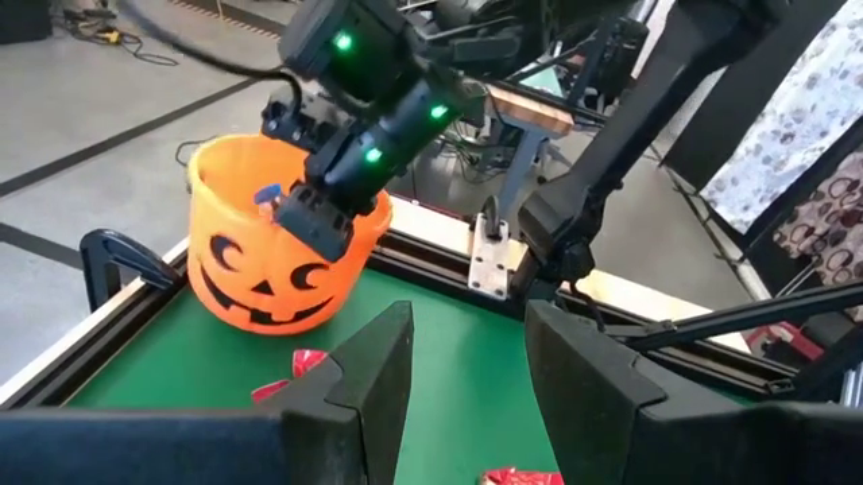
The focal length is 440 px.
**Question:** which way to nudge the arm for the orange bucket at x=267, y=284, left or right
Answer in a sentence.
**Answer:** To center on the orange bucket, the arm must translate left.

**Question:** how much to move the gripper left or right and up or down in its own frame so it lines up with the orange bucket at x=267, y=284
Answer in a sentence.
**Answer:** Aligning the claw with the orange bucket at x=267, y=284 in gripper coordinates takes 141 millimetres to the left and 89 millimetres down.

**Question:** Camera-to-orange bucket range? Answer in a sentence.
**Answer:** The orange bucket appears at a camera distance of 340 millimetres.

